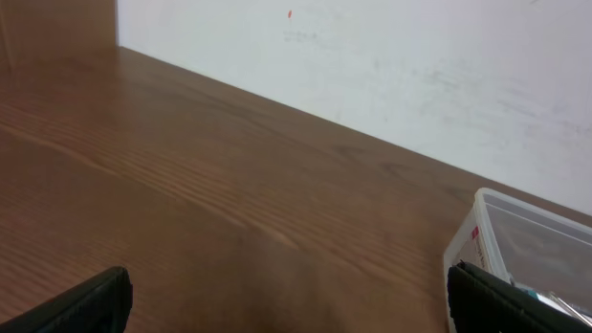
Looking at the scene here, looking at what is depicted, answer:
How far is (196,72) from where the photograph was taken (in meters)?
0.660

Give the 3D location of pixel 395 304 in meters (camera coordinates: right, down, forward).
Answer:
(0.099, 0.138, 0.305)

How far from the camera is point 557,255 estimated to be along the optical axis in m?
0.343

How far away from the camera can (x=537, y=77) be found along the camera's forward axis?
49.5 centimetres

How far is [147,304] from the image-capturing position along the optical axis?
248 millimetres

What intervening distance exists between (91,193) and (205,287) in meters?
0.166

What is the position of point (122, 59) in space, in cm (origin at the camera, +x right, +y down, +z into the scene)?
(-34.7, -21.4, 62.6)

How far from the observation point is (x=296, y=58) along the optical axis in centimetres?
58.8

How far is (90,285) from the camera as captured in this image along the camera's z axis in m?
0.075

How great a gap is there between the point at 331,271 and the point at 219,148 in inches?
9.47

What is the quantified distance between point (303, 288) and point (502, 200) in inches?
9.28

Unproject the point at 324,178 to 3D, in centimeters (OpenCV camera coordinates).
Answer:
(4.2, 1.8, 45.7)

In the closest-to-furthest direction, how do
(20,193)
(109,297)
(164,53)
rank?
(109,297)
(20,193)
(164,53)

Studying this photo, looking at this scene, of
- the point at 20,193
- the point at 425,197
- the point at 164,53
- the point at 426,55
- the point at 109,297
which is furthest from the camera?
the point at 164,53

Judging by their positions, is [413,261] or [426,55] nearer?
[413,261]

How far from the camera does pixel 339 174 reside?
0.477 metres

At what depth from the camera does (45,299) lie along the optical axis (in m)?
0.234

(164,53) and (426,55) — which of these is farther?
(164,53)

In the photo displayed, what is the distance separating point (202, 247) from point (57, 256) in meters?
0.117

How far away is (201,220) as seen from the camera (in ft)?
1.096

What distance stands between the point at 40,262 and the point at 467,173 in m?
0.637

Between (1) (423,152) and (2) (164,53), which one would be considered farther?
(2) (164,53)

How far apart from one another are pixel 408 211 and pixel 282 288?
9.26 inches
